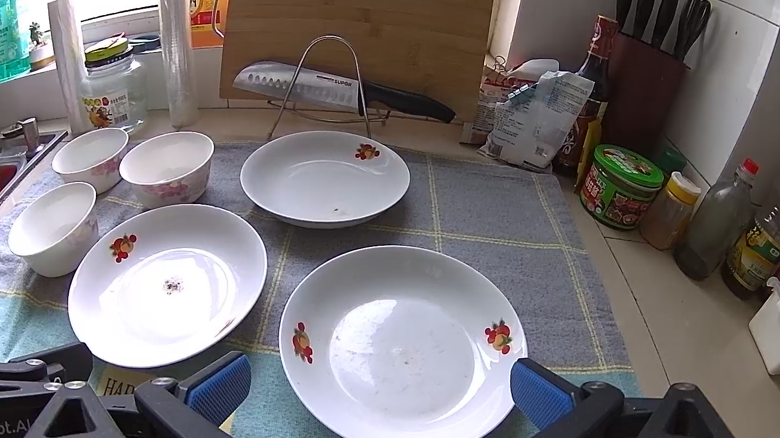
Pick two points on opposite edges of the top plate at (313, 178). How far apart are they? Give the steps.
True size ~ 18.2 cm
Edge pixels: (240, 179), (409, 179)
Size in the image = 409 - 240 = 169 px
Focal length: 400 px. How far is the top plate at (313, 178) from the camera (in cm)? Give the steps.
Distance from the camera = focal length * true size / size in the image = 400 * 18.2 / 169 = 43.1 cm
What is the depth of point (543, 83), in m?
0.47
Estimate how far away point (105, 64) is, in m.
0.43
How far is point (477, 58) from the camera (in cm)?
47.9
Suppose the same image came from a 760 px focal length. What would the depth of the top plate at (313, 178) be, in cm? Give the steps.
Distance from the camera = focal length * true size / size in the image = 760 * 18.2 / 169 = 81.8 cm
